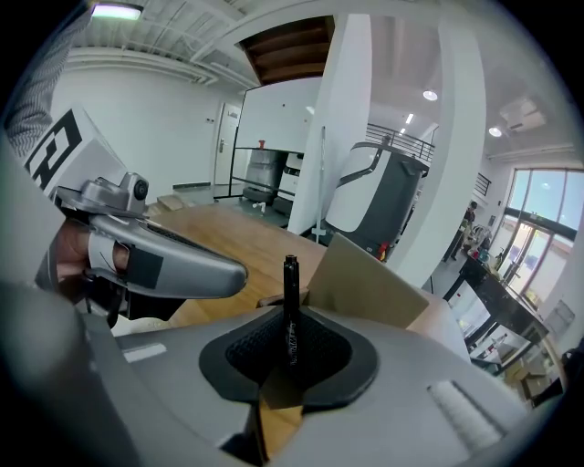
Find the depth of the spot at pixel 242,171. 3.371 metres
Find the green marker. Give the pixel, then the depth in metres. Not in the image
Find the black marker. Give the pixel, then the depth in metres. 290,306, 0.082 metres
Tell me the distance between the camera and the spot at pixel 297,224. 1.139 metres
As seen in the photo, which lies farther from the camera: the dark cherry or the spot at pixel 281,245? Can't see any dark cherry
